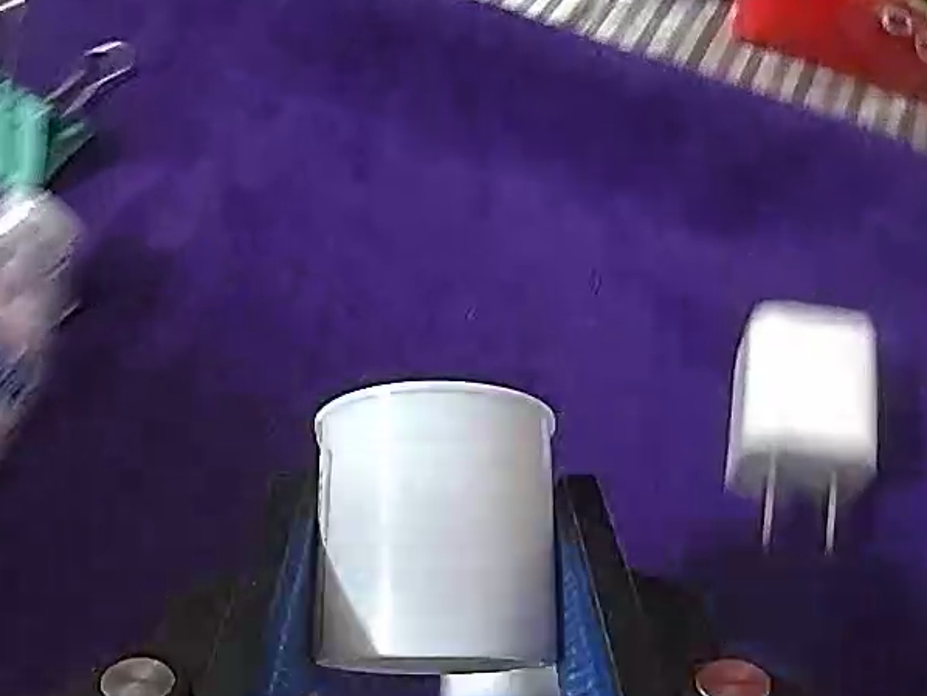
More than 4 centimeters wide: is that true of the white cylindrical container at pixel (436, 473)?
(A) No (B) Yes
A
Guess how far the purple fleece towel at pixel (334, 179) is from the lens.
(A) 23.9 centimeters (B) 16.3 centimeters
A
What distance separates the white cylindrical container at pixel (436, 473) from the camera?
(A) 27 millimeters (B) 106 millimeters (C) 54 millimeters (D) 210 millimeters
B
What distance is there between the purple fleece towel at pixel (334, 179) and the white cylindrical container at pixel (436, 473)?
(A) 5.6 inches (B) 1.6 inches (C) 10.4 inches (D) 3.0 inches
A
